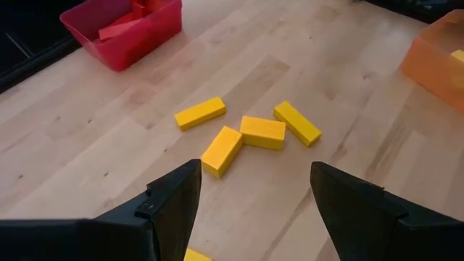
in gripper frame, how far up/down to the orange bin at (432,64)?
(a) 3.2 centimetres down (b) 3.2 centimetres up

(b) 3.2 centimetres up

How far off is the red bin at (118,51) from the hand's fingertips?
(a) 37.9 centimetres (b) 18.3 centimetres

(a) 37.9 centimetres

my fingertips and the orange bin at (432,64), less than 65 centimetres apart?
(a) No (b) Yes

(b) Yes

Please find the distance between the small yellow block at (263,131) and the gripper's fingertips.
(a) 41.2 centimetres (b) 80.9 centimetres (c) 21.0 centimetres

(c) 21.0 centimetres

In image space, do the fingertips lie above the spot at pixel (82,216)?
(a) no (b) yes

(b) yes

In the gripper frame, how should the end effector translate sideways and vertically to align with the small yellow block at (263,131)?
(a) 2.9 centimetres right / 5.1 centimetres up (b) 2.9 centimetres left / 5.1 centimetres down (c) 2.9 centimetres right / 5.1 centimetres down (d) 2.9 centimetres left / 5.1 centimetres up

(c) 2.9 centimetres right / 5.1 centimetres down

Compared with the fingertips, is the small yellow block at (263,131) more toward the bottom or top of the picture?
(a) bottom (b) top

(b) top

